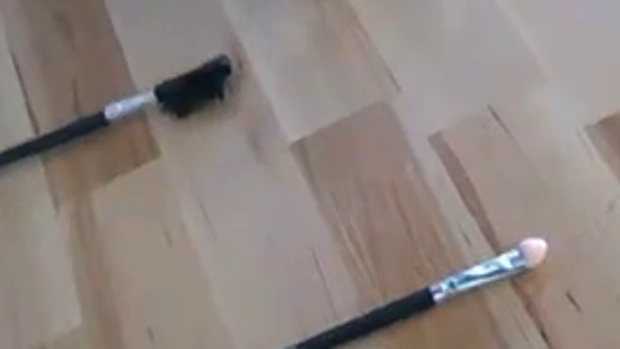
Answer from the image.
(1) Please report the distance between the lens and the spot at pixel x=376, y=198.
(a) 102 cm (b) 51 cm (c) 25 cm (d) 13 cm
Solution: c
(2) Please report the distance between the lens and the spot at pixel x=551, y=324.
(a) 22 cm (b) 58 cm (c) 36 cm (d) 94 cm
Solution: a
(3) Please report the distance between the lens and the spot at pixel x=96, y=161.
(a) 29 cm (b) 56 cm
Solution: a
(4) Please report the distance between the lens and the spot at pixel x=548, y=275.
(a) 5 cm (b) 11 cm (c) 3 cm (d) 23 cm
Solution: d
(5) Please report the distance between the lens and the spot at pixel x=208, y=96.
(a) 14 cm (b) 29 cm
Solution: b
(6) Please report the distance between the lens and the spot at pixel x=54, y=315.
(a) 12 cm (b) 26 cm (c) 55 cm
Solution: b
(7) the depth at the spot at pixel x=155, y=287?
(a) 26 cm (b) 45 cm
Solution: a
